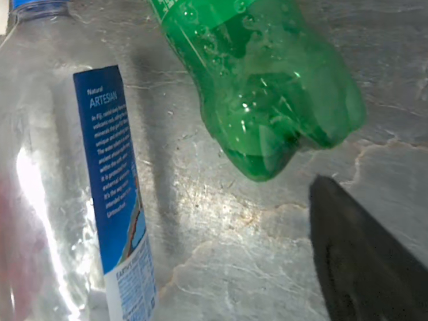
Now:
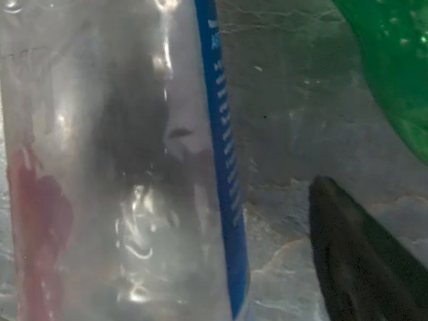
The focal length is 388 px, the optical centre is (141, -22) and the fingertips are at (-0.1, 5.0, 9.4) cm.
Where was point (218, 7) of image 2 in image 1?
[128, 74]
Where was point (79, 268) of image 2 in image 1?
[28, 263]
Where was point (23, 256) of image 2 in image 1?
out of view
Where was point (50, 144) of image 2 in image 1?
[6, 179]
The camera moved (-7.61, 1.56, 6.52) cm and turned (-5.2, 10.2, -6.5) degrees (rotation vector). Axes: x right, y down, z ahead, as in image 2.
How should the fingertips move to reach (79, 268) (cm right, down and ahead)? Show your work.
Same point in image 1: (28, 263)
Lens distortion: small
Corrected for the turn = (28, 263) rotated by (5.2, -10.2, 6.5) degrees = (-73, 213)
Disparity in x = -73 - 79 = -152 px
Pixels from centre = -73 - 141 = -214 px
Depth = (focal length · move right - pixels from centre · move ahead) / disparity = (388 · (-7.61) - (-214) · 6.52) / (-152) = (-2952.68 - (-1395.28)) / (-152) = -1557.4 / (-152) = 10.2 cm
Right of the camera ≈ -1.6 cm
Down from the camera ≈ 7.1 cm
From the fingertips = (right, down, depth) - fingertips = (-1.6, 7.1, 10.2) - (-0.1, 5.0, 9.4) = (-1.5, 2.1, 0.8) cm
Between the fingers? no
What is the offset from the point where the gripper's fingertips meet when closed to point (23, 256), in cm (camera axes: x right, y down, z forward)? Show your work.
Same point in image 1: out of view, so can't triangulate
Estimated depth ≈ 10.2 cm
Right of the camera ≈ -3.1 cm
Down from the camera ≈ 6.9 cm
From the fingertips = (right, down, depth) - fingertips = (-3.1, 6.9, 10.2) - (-0.1, 5.0, 9.4) = (-3.0, 1.9, 0.8) cm
Between the fingers? no
